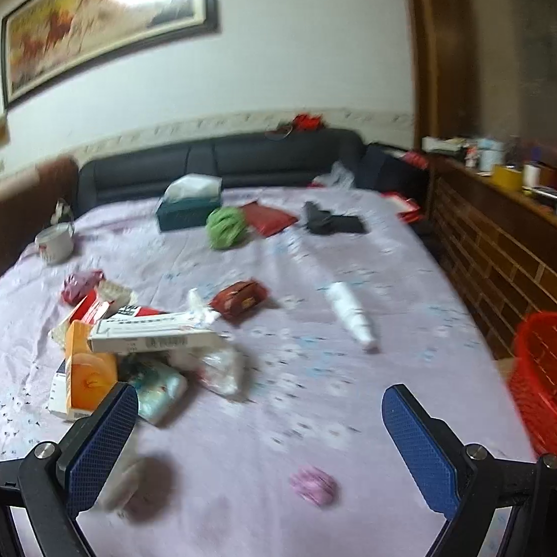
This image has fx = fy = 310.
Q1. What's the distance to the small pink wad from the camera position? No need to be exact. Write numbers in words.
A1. eighteen centimetres

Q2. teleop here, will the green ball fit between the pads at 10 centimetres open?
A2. yes

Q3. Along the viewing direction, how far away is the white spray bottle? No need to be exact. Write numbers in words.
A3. thirty-three centimetres

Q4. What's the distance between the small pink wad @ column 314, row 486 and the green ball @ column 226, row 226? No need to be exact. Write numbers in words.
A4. forty-three centimetres

